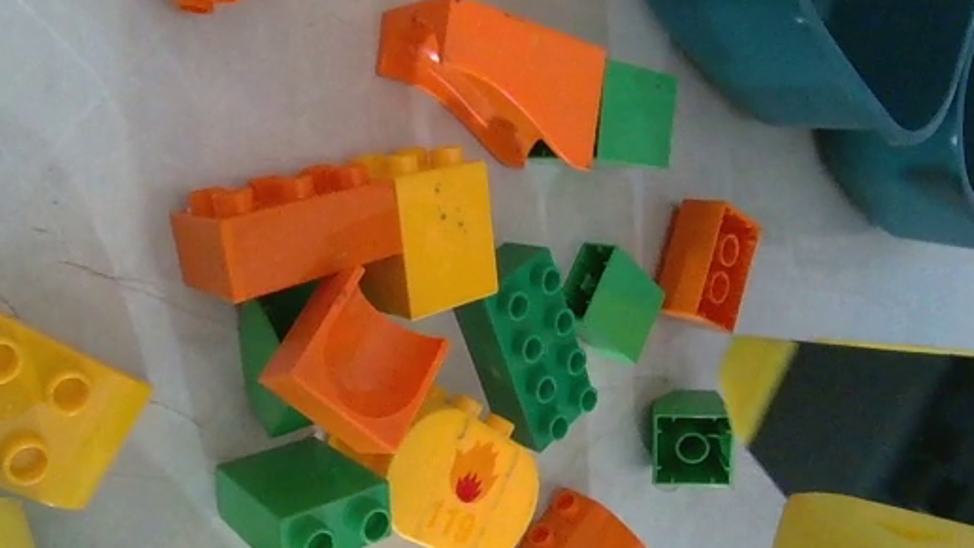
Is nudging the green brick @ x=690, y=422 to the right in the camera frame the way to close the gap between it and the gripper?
no
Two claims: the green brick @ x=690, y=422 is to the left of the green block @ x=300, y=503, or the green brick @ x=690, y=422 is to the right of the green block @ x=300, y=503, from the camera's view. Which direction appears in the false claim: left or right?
left
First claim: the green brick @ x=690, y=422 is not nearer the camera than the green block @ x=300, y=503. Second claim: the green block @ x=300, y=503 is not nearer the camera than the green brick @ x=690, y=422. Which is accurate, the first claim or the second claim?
the first claim
